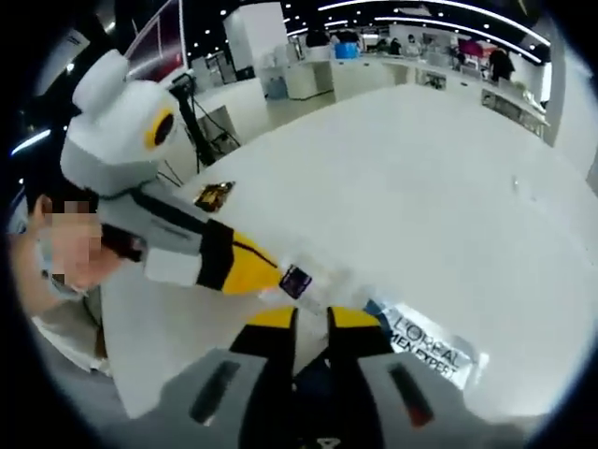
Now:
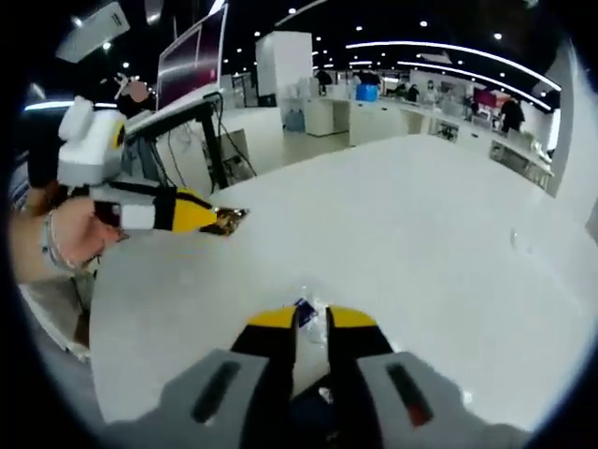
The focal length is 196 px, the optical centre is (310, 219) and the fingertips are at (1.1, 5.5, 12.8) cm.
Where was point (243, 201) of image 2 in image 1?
[229, 175]
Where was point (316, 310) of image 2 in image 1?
[311, 276]
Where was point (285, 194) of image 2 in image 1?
[270, 159]
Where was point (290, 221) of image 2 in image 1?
[277, 185]
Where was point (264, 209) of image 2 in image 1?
[251, 180]
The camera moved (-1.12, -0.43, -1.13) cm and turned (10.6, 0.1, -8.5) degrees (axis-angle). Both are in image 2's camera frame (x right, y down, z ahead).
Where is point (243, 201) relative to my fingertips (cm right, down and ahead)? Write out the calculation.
Match in image 1: (229, 175)
Lens distortion: small
With the camera's turn undone = (229, 175) rotated by (-10.6, -0.1, 8.5) degrees = (235, 201)
Shift in x = 235 - 243 = -8 px, too small to triangulate
Depth ≈ 30.5 cm
Right of the camera ≈ -10.8 cm
Down from the camera ≈ -3.0 cm
From the fingertips = (right, down, depth) - fingertips = (-10.8, -3.0, 30.5) - (1.1, 5.5, 12.8) = (-11.9, -8.5, 17.7) cm
Between the fingers? no
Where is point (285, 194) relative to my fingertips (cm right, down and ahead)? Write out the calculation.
Match in image 1: (270, 159)
Lens distortion: small
With the camera's turn undone = (270, 159) rotated by (-10.6, -0.1, 8.5) degrees = (278, 192)
Shift in x = 278 - 285 = -7 px, too small to triangulate
Depth ≈ 31.5 cm
Right of the camera ≈ -4.0 cm
Down from the camera ≈ -4.2 cm
From the fingertips = (right, down, depth) - fingertips = (-4.0, -4.2, 31.5) - (1.1, 5.5, 12.8) = (-5.1, -9.7, 18.7) cm
Between the fingers? no
